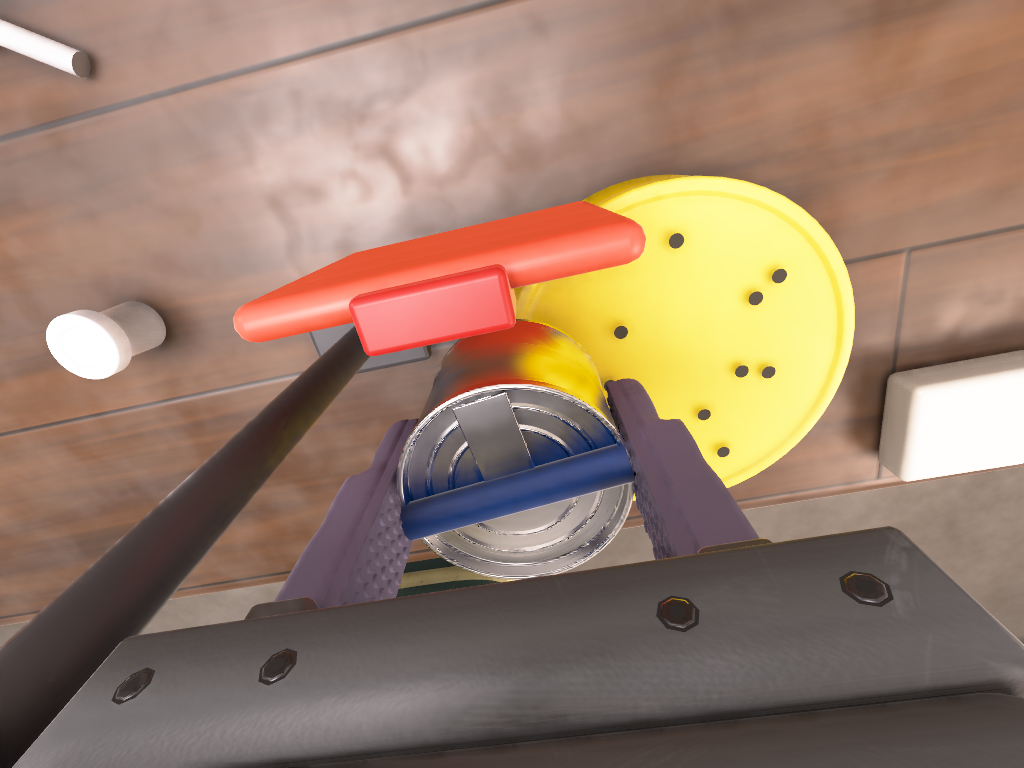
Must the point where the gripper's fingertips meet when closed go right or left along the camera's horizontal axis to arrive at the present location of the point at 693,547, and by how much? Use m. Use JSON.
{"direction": "right", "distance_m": 0.029}

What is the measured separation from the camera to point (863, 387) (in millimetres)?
260

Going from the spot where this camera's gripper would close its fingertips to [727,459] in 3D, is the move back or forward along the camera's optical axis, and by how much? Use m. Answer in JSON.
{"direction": "forward", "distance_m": 0.078}

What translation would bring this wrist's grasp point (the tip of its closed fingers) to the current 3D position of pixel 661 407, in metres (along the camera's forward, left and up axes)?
(0.066, -0.069, 0.003)

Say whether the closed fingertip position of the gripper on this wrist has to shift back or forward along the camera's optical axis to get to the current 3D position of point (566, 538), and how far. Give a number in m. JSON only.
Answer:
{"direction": "back", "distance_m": 0.022}

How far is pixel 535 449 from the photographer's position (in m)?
0.119

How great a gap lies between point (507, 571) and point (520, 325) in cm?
7.6

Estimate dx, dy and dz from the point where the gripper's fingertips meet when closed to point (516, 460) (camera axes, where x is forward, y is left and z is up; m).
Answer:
(-0.034, 0.000, -0.006)

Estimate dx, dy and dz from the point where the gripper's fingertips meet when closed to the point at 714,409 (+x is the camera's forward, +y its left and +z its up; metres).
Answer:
(0.066, -0.094, 0.002)

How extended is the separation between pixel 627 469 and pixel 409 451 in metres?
0.054

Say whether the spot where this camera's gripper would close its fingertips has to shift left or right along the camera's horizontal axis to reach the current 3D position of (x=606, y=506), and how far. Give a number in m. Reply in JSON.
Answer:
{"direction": "right", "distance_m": 0.024}

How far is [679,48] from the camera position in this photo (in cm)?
19.7

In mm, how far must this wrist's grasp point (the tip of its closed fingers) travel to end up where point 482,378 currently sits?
41

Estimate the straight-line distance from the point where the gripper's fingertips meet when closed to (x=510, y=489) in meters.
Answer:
0.039

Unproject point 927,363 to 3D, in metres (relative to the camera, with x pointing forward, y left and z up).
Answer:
(0.253, -0.227, 0.011)

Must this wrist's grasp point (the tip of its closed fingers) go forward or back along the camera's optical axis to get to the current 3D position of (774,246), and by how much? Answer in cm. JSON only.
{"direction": "forward", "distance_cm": 3.6}

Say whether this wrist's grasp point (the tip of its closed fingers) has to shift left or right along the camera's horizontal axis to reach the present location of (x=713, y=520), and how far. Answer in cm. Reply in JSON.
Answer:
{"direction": "right", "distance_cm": 3.4}

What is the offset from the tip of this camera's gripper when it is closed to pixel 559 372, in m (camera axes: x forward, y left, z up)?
(-0.031, -0.011, 0.017)

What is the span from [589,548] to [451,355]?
0.073 m

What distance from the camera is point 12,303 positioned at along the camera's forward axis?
0.247m
